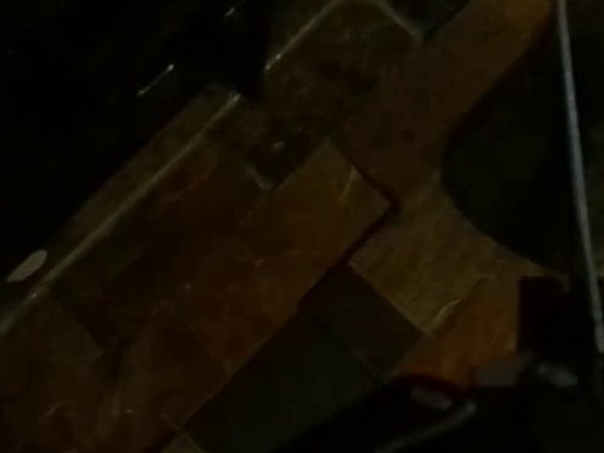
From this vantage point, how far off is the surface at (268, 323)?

about 38.4 cm

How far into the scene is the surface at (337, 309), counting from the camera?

about 37.9 cm

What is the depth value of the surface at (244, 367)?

about 38.0 cm

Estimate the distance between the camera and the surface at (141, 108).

about 32.6 cm

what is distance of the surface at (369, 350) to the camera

about 37.2 cm

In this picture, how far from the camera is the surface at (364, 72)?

about 40.9 cm

